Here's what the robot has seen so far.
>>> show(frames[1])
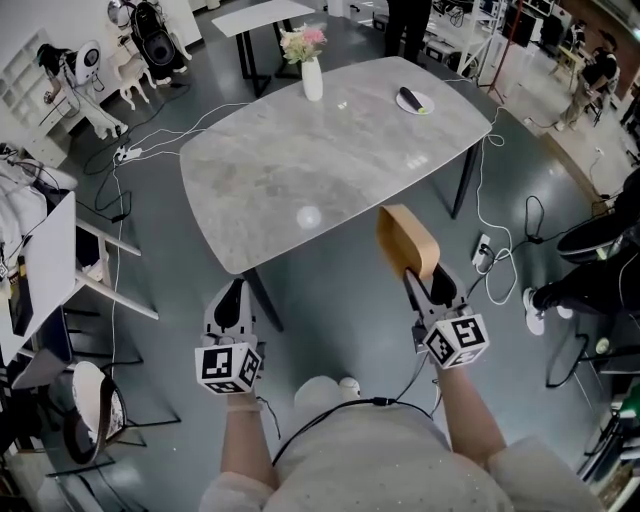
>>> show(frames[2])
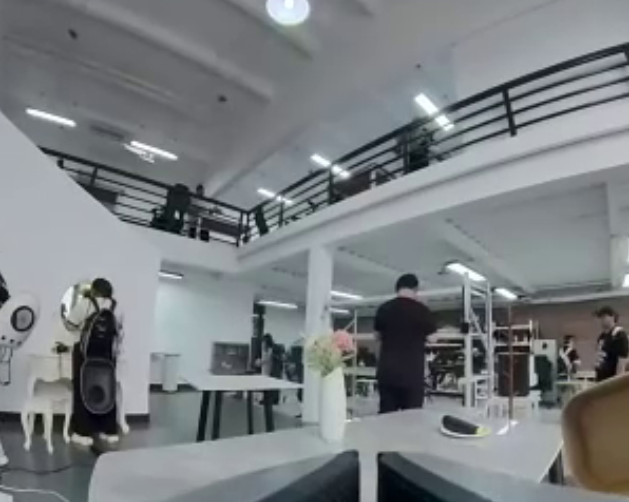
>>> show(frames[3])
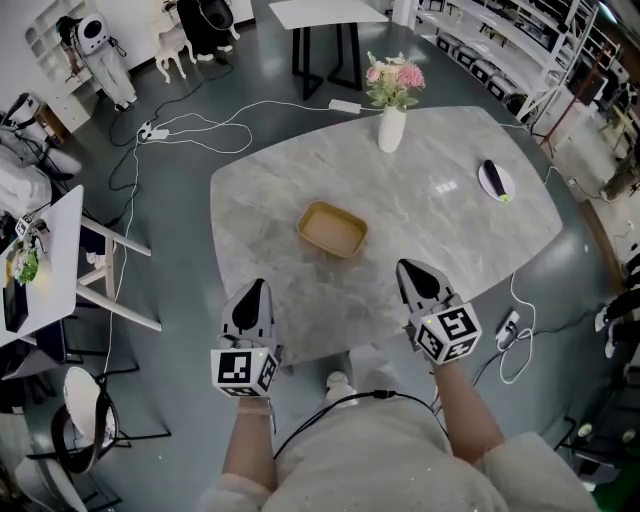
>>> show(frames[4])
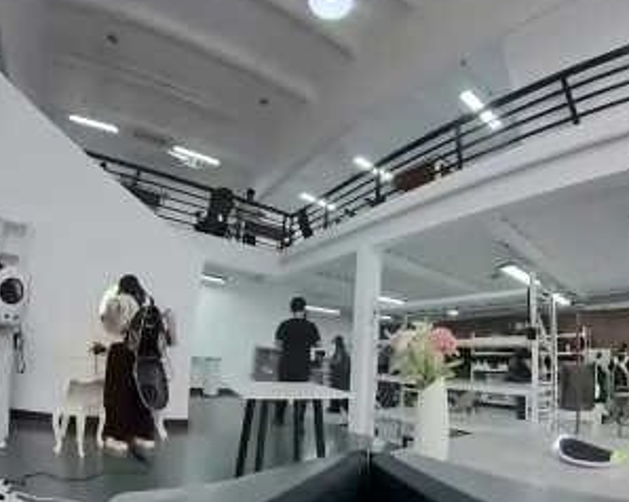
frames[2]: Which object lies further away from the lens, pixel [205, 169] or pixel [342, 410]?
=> Pixel [205, 169] is further away.
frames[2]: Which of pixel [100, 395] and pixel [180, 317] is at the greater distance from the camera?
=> Pixel [180, 317] is further away.
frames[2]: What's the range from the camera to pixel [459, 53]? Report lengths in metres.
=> I'd say 3.45 m.
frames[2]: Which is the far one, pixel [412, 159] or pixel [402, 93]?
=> I'd go with pixel [402, 93].
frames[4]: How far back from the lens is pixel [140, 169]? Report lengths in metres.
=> 4.85 m, roughly.
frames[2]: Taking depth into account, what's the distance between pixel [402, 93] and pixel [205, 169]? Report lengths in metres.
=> Somewhere around 5.14 m.
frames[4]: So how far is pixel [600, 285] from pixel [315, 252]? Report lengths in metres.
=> Straight line: 5.31 m.
